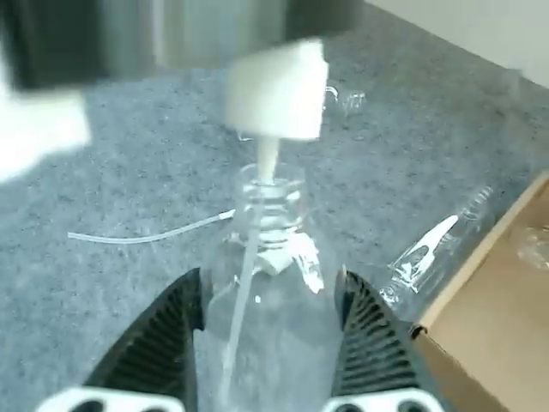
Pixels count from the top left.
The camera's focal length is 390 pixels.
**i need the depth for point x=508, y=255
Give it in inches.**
10.1in.

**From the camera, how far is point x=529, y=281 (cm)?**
24.5cm.

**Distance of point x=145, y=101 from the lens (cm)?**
35.6cm.

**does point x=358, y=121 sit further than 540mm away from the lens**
Nope.

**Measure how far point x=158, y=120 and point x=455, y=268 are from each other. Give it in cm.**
26.4cm.

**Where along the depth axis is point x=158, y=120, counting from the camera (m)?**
0.339m.

